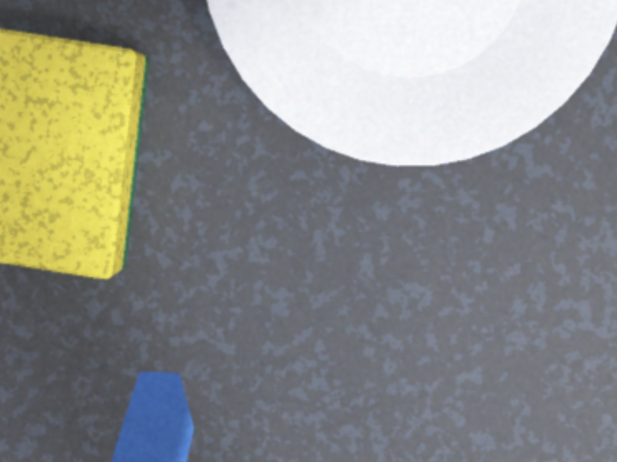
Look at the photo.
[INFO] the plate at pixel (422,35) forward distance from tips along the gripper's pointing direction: 24 centimeters
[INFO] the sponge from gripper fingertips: 26 centimeters
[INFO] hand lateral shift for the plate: right 2 centimeters
